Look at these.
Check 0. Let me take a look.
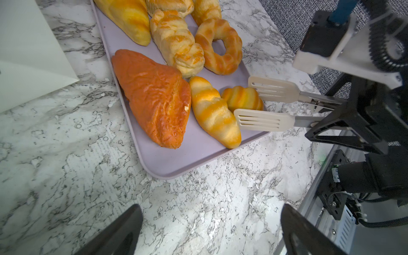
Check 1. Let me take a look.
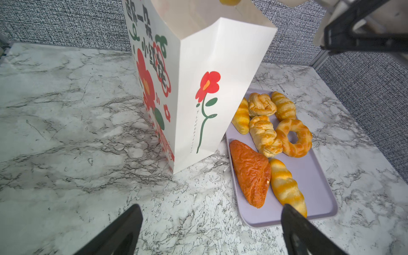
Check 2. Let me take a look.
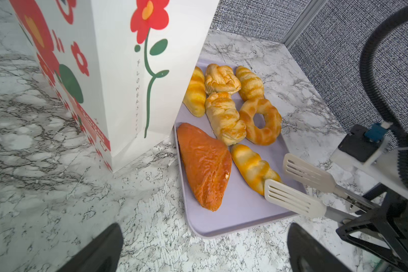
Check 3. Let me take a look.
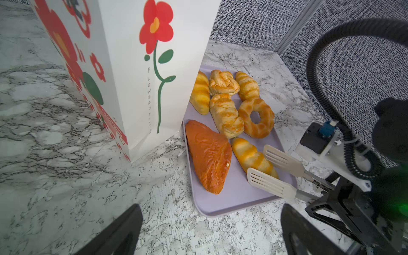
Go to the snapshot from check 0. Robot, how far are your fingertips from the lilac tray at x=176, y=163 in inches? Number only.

4.6

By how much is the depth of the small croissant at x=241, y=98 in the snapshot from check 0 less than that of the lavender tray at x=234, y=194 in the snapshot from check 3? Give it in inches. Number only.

1.6

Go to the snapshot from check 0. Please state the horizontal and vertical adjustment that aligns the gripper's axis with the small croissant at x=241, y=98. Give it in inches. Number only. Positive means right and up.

[2.3, 0.9]

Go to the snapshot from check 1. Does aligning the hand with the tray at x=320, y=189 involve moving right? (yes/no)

Yes.

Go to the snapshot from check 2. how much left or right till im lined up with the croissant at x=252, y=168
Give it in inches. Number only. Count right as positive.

3.6

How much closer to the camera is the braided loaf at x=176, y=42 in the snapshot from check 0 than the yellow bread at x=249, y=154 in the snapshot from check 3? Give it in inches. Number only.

3.5

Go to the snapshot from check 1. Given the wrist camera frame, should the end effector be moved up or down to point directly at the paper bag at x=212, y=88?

up

